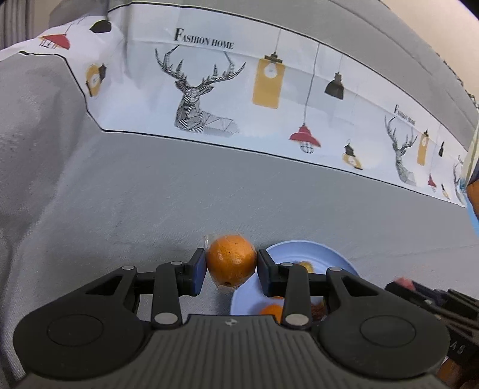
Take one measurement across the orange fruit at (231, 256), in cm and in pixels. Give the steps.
Physical size: about 3.5 cm
Endpoints: (231, 235), (231, 286)
Size in pixels = 286 - 235 = 51 px
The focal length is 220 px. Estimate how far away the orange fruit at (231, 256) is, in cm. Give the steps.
Depth = focal length * physical size / size in pixels = 220 * 3.5 / 51 = 15.1 cm
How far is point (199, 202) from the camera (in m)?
0.30
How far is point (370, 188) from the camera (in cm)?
44.4
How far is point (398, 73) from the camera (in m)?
0.43
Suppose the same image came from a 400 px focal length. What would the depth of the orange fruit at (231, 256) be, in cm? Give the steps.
Depth = focal length * physical size / size in pixels = 400 * 3.5 / 51 = 27.5 cm
